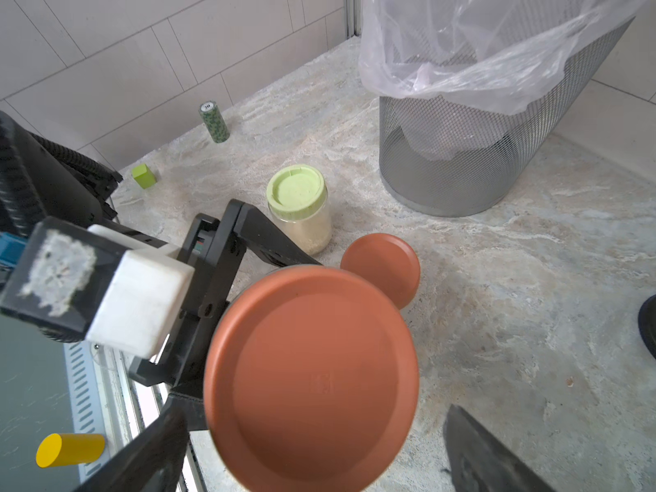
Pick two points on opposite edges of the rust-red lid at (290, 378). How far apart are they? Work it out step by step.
Real size ≈ 8.2 cm
Opposite edges: (204, 378), (418, 378)
Size in pixels = 418 - 204 = 214 px
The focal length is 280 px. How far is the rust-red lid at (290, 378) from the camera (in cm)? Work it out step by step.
Distance from the camera = focal length · real size / size in pixels = 280 · 8.2 / 214 = 10.7 cm
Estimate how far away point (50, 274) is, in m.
0.093
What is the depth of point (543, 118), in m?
0.312
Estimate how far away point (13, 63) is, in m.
0.503
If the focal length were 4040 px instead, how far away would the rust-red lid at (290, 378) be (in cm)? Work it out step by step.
Distance from the camera = focal length · real size / size in pixels = 4040 · 8.2 / 214 = 154.8 cm
